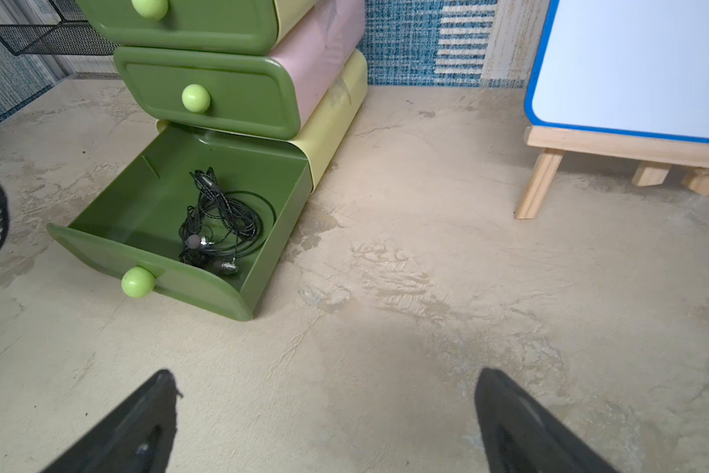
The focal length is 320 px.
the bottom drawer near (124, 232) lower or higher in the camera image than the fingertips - higher
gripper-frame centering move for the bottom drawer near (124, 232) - 0.225 meters left and 0.088 meters down
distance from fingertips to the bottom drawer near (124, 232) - 0.338 meters
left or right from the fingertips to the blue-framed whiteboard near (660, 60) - right
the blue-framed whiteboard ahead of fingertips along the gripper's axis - 0.180 meters
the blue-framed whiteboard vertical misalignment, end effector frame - 0.076 meters up
